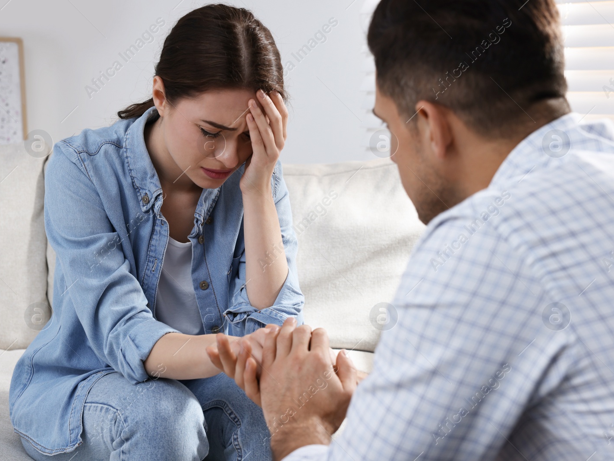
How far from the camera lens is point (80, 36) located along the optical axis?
2385 millimetres

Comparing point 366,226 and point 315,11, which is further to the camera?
point 315,11

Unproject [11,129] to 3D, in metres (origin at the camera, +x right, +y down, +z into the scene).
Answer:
(-1.27, -0.43, 2.44)

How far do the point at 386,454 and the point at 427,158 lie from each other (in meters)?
0.38

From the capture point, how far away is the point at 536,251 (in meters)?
0.56

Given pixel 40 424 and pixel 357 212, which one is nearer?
pixel 40 424

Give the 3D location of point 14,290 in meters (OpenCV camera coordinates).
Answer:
(-0.81, 0.17, 1.58)

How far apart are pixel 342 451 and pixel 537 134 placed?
1.41ft

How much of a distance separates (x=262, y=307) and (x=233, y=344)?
24 centimetres

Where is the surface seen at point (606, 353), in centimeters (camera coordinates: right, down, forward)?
(30, 12, 57)

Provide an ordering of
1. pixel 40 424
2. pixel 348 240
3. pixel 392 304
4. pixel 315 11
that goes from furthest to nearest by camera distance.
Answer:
1. pixel 315 11
2. pixel 348 240
3. pixel 40 424
4. pixel 392 304

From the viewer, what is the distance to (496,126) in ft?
2.38

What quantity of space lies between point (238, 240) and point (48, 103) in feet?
5.28

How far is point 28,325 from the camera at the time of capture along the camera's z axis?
1605 millimetres

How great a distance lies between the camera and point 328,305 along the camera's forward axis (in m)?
1.65

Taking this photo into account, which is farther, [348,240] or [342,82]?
[342,82]

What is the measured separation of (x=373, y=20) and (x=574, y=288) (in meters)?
0.48

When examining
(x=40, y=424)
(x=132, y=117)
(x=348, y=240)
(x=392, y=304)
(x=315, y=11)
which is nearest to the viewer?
(x=392, y=304)

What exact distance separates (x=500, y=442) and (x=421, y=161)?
1.19 feet

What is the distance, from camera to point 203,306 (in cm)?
123

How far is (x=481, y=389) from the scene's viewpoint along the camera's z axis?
59cm

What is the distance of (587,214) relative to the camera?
1.91ft

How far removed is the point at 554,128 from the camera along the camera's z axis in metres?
0.69
